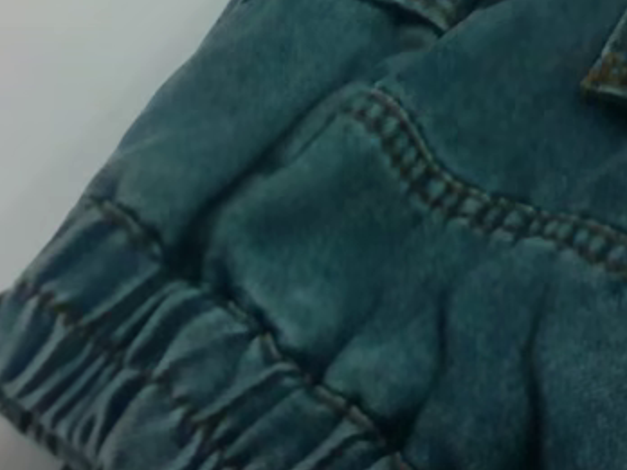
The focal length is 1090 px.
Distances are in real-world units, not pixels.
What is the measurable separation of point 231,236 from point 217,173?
0.01m

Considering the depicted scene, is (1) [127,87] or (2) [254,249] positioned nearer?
(2) [254,249]

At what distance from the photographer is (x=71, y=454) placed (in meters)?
0.20

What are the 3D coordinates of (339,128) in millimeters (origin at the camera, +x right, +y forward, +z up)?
(5, 225, 22)

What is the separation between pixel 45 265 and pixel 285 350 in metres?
0.05

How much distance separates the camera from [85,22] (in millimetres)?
298

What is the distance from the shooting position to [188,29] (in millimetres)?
292

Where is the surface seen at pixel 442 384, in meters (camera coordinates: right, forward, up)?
(0.023, 0.197, -0.027)

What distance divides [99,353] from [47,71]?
0.12 m

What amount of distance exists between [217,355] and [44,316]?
3.3cm

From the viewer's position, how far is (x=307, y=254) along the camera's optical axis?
21.5 centimetres

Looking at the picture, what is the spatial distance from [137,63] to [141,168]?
76 mm

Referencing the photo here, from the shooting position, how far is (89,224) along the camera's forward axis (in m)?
0.21

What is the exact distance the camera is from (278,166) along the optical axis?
22.4cm

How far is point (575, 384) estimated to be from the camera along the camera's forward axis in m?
0.19

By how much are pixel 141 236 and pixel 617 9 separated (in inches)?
4.54

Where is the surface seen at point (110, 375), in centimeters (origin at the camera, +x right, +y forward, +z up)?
(-3.7, 20.0, -2.5)

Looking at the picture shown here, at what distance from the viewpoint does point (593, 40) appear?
23.8 cm

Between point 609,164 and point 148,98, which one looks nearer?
point 609,164

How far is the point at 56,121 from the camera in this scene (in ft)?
0.93
